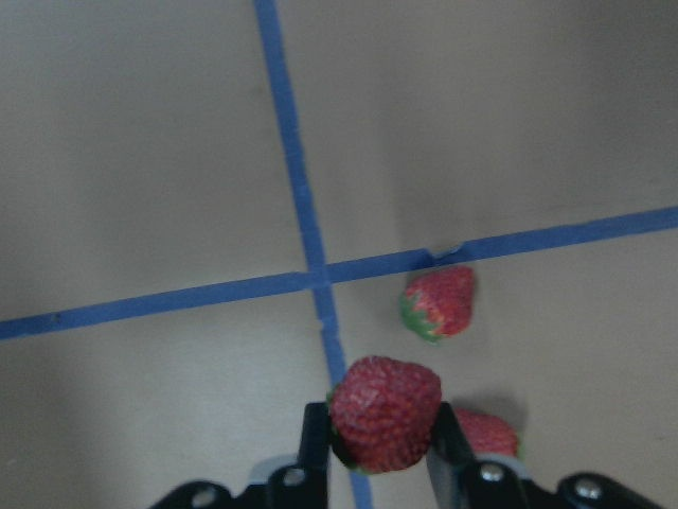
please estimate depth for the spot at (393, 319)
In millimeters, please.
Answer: roughly 243 millimeters
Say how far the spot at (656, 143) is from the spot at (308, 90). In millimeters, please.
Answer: roughly 160 millimeters
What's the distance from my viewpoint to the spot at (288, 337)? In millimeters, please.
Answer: roughly 247 millimeters
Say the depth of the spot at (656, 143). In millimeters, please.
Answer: roughly 223 millimeters
